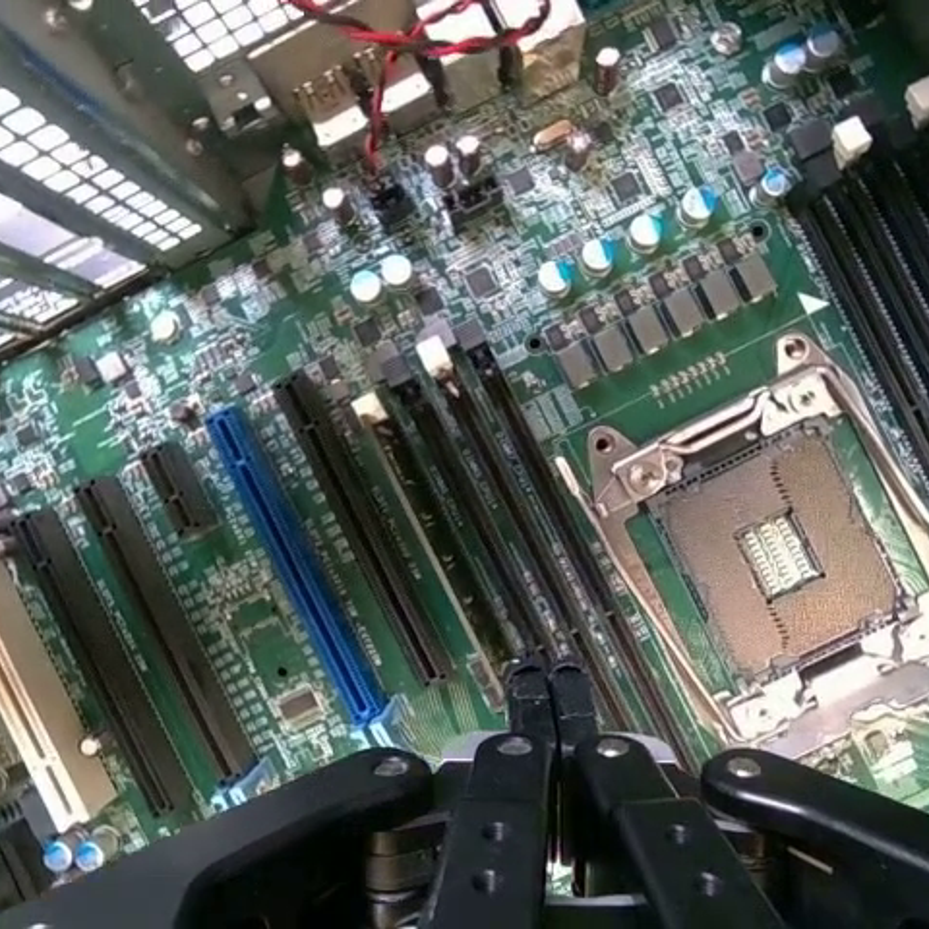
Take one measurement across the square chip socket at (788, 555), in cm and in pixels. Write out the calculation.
True span ≈ 8.5 cm
Edges: (710, 408), (869, 706)
Apparent span = √((869 - 710)² + (706 - 408)²) = 338 px
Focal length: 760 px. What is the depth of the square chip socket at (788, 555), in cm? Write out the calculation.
Distance = focal length · true span / apparent span = 760 · 8.5 / 338 = 19.1 cm
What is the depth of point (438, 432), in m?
0.20
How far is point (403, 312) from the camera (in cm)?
20.6
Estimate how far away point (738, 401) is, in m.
0.20
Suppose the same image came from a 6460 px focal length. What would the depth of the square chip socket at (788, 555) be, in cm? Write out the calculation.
Distance = focal length · true span / apparent span = 6460 · 8.5 / 338 = 162.5 cm
